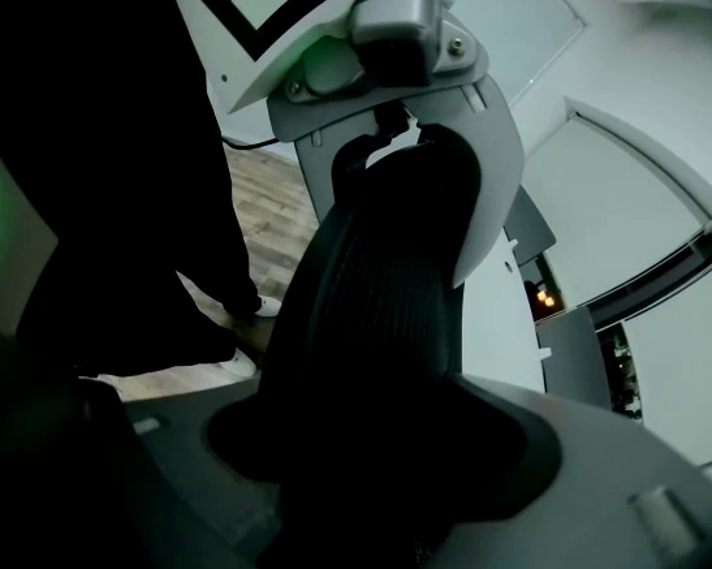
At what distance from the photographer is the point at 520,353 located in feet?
1.802

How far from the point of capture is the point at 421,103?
0.190ft

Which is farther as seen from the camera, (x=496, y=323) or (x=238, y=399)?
(x=496, y=323)

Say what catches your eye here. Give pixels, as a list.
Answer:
- backrest (369, 307)

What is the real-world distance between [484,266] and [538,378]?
50.7cm

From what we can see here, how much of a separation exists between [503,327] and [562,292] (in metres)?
0.553

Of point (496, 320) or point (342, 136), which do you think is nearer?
point (342, 136)

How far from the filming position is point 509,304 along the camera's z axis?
65.3 centimetres

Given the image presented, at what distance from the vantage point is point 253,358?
3.117 ft

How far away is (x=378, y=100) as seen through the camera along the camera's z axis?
0.061 metres

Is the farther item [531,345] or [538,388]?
[531,345]

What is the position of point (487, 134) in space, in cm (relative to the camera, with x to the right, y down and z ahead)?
(5.3, -6.2, 5.7)

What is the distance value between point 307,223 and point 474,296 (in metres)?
1.244

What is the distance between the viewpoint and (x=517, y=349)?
55.3 centimetres

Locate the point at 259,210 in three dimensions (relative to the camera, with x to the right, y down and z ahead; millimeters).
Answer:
(-705, -524, 1311)

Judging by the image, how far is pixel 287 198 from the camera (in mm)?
1454

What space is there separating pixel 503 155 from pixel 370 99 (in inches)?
2.44

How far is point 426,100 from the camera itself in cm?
5.6
